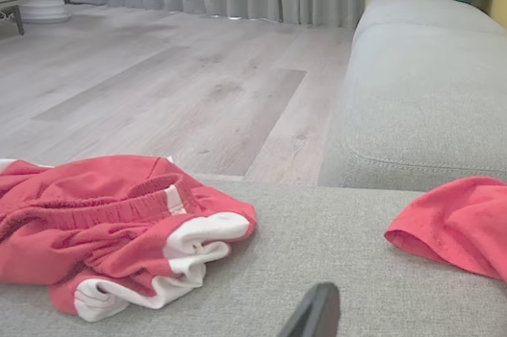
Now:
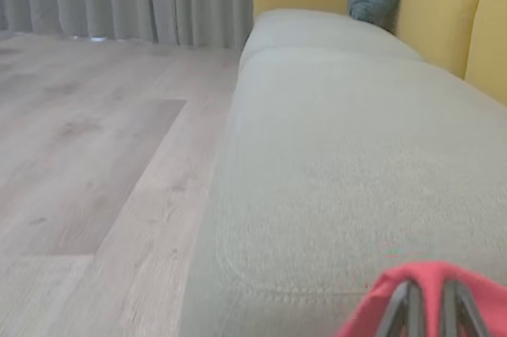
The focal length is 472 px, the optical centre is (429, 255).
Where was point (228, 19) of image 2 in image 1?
[343, 2]
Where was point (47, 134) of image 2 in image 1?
[203, 93]
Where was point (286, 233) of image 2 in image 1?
[383, 131]
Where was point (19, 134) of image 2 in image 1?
[183, 92]
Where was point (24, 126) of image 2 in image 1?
[186, 85]
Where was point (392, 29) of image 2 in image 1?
[487, 9]
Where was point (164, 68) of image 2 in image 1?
[289, 44]
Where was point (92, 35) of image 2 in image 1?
[230, 14]
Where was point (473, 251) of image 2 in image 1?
[500, 149]
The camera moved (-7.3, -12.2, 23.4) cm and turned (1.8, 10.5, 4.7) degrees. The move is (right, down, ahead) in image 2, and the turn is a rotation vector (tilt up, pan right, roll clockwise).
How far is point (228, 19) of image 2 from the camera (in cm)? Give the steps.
Same point in image 1: (343, 2)
Lens distortion: small
With the camera's turn undone = (343, 2) rotated by (-1.8, -10.5, -4.7) degrees = (231, 19)
Parallax in x = 231 - 228 = 3 px, too small to triangulate
Depth ~ 297.7 cm
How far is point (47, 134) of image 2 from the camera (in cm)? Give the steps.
Same point in image 1: (203, 93)
Lens distortion: too large to triangulate
Depth ~ 138.9 cm
